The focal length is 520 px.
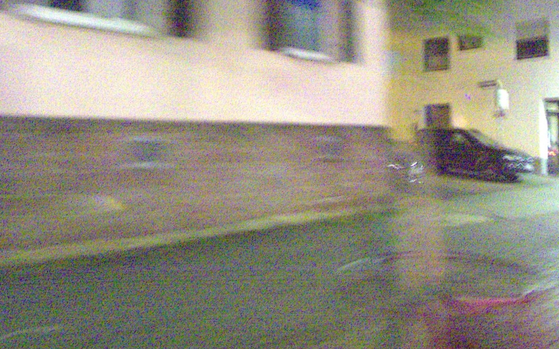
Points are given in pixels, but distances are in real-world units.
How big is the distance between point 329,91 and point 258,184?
224 cm

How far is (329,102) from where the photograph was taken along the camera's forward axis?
906cm

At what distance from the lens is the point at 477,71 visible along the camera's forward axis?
20.2 m

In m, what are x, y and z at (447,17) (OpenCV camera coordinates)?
(1.22, -1.09, 3.69)

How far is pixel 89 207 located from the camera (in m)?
6.28

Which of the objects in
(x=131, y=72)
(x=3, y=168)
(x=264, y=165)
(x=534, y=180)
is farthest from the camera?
(x=534, y=180)

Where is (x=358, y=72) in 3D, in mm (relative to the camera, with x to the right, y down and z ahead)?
(1485, -1829, 9606)

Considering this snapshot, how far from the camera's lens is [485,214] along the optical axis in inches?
381

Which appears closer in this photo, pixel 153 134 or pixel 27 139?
pixel 27 139

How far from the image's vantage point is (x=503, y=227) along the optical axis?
8487 mm

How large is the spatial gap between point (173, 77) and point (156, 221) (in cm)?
188

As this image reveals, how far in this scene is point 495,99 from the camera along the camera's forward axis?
19.8 m

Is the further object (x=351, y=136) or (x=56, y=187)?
(x=351, y=136)

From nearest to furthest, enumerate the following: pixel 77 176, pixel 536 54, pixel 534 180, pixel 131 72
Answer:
1. pixel 77 176
2. pixel 131 72
3. pixel 534 180
4. pixel 536 54

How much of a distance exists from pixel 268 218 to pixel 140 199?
86.2 inches

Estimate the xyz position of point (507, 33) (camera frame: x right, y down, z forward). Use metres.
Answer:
(8.58, -5.09, 19.18)

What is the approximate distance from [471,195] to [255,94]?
6734mm

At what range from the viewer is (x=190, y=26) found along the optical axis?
7070 mm

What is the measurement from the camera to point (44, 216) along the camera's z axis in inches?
234

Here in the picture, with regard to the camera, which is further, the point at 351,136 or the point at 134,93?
the point at 351,136

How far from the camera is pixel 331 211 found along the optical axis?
9.05 meters

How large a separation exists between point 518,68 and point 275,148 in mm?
15498

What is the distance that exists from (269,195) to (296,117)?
137 cm
